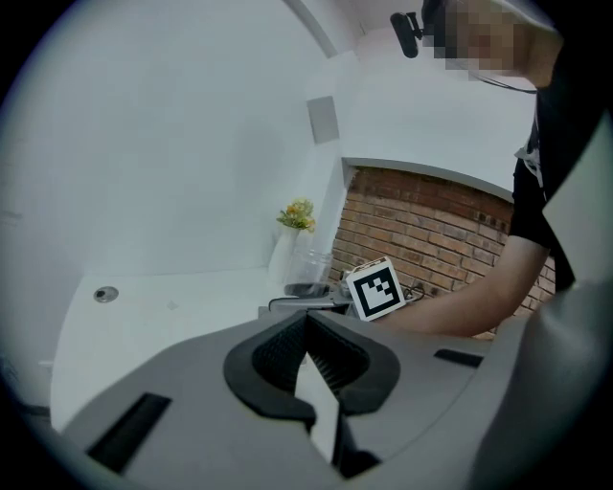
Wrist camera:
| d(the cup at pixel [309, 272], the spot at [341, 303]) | 0.063 metres |
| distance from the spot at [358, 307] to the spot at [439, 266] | 0.660 metres |
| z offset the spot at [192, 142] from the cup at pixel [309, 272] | 0.094 metres |
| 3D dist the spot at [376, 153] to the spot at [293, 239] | 0.556 metres |
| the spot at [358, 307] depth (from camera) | 0.176 metres |
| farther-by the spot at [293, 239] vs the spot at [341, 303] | 0.395 metres |
